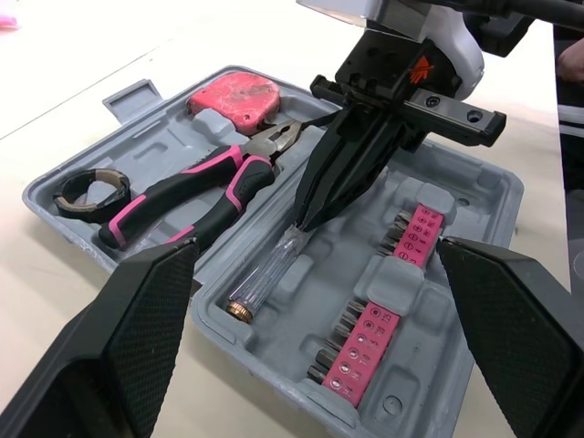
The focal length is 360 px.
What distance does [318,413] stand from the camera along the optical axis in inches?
5.62

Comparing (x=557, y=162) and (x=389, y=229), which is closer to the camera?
(x=389, y=229)

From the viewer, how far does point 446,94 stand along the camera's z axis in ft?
0.579

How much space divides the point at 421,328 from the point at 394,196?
0.284ft

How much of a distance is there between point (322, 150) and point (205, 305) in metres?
0.102

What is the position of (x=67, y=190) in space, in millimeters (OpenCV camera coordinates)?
(-137, -18, 220)

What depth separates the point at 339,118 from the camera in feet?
0.636

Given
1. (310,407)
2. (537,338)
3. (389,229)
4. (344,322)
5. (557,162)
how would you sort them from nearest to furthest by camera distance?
(537,338) < (310,407) < (344,322) < (389,229) < (557,162)

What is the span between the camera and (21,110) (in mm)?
312

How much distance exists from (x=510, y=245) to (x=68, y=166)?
0.923 ft

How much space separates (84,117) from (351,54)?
0.242 meters

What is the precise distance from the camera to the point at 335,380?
152 mm

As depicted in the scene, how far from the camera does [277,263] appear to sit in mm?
188

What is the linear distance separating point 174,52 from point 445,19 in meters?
0.315

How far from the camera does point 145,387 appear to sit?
67 millimetres

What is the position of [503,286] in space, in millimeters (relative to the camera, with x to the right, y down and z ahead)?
(43, 13, 72)

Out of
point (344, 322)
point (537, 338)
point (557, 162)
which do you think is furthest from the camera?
point (557, 162)

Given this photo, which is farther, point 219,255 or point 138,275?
point 219,255

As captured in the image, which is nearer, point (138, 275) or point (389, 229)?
point (138, 275)

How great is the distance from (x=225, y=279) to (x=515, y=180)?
199mm

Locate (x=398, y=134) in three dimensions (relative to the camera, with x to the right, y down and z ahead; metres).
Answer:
(0.058, -0.046, 0.192)

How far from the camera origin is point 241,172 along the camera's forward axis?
224mm

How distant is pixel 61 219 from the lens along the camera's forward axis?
0.685ft
